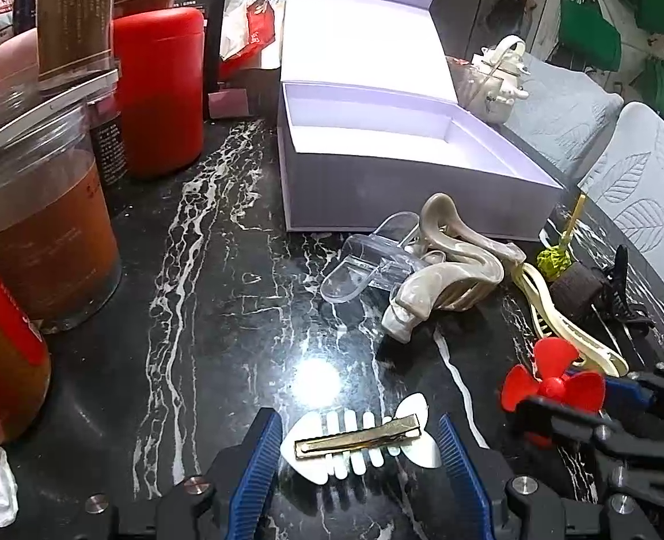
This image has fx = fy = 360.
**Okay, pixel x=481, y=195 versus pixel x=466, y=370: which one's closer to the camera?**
pixel x=466, y=370

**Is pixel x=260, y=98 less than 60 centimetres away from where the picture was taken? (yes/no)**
yes

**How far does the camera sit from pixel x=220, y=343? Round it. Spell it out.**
seventeen centimetres

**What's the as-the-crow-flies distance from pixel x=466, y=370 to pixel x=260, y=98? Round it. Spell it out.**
thirty-nine centimetres

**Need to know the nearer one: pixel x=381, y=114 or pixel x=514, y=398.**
pixel x=514, y=398

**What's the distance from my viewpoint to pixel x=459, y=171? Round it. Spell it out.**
twenty-three centimetres

